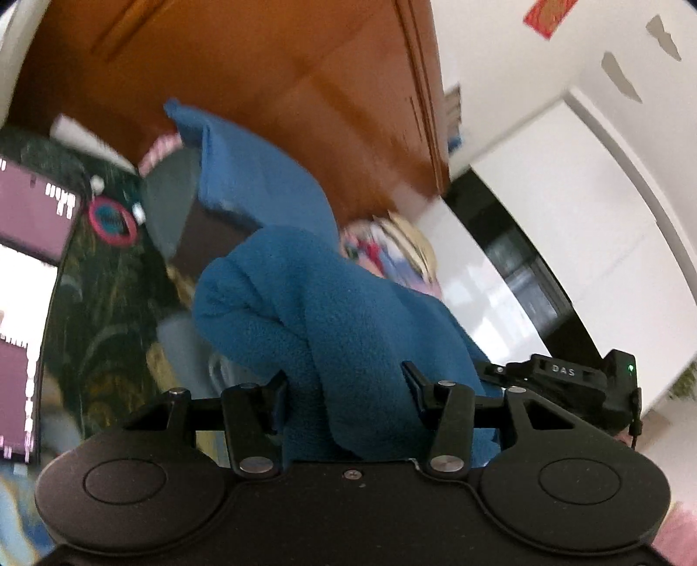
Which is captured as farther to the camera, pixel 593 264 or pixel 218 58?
pixel 593 264

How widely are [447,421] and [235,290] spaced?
0.101 metres

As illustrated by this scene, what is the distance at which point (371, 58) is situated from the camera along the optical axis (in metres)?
0.492

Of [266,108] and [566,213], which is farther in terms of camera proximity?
[566,213]

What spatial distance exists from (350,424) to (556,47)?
184.9 centimetres

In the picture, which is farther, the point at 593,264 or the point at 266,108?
the point at 593,264

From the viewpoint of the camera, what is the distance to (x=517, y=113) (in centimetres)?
156.8

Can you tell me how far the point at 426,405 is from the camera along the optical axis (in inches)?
3.97

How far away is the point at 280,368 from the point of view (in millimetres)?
120

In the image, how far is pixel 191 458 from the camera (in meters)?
0.057

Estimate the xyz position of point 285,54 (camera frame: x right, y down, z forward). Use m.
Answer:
(-0.101, -0.345, 0.373)

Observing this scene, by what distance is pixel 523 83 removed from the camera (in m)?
1.242

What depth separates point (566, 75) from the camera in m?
1.351

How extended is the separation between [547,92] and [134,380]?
2.298 metres

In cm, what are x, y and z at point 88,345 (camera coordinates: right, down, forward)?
(-21.2, 4.3, 19.1)

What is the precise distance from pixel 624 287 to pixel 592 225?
18.20 inches

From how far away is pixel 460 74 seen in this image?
0.957 meters

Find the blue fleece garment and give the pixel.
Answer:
(305, 305)
